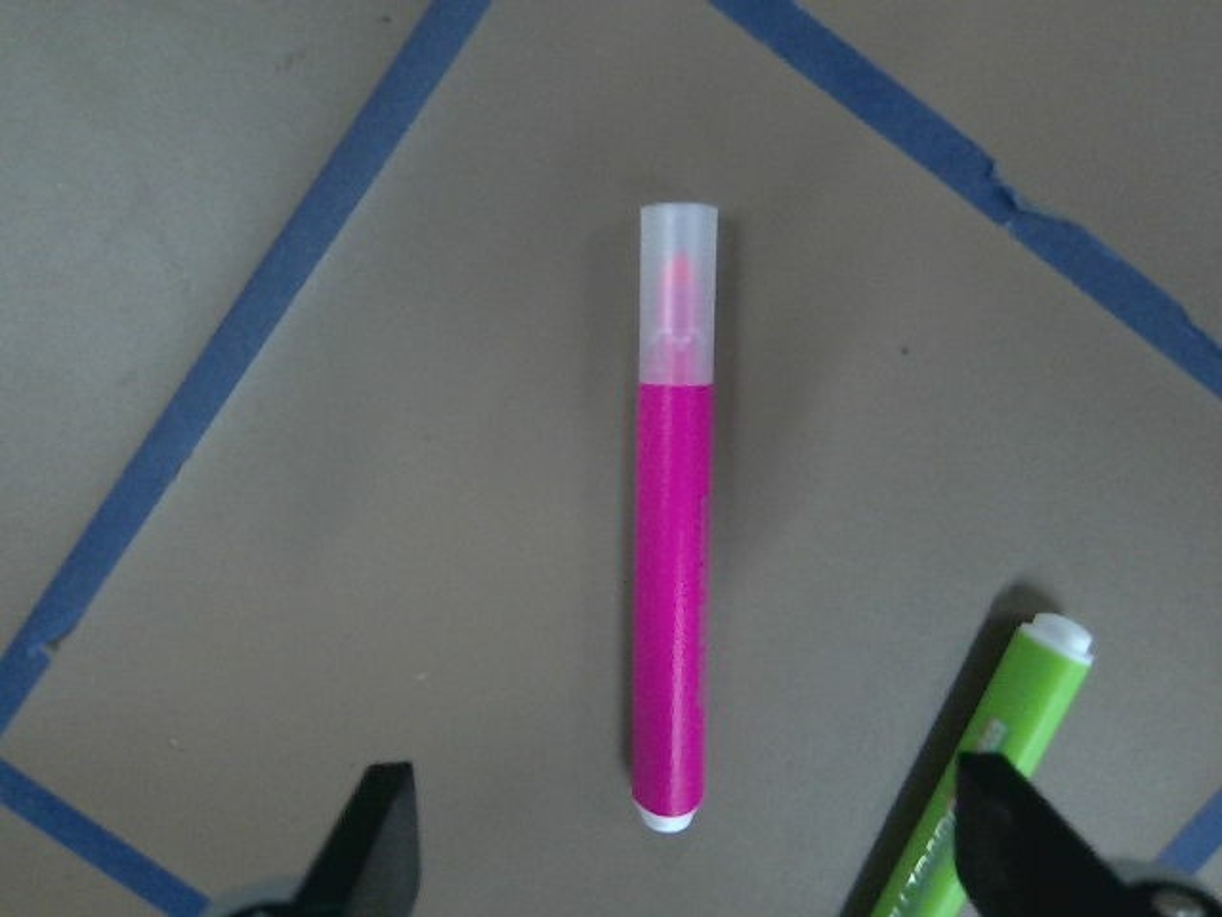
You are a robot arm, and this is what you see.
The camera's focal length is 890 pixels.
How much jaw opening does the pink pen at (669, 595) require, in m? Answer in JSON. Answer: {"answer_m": 0.016}
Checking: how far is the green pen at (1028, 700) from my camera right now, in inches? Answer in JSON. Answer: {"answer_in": 7.3}
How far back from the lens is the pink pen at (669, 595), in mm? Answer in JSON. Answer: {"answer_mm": 186}
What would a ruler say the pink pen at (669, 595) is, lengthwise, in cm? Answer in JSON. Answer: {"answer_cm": 13.4}
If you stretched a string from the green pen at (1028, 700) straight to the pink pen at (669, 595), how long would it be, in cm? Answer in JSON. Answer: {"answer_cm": 7.8}
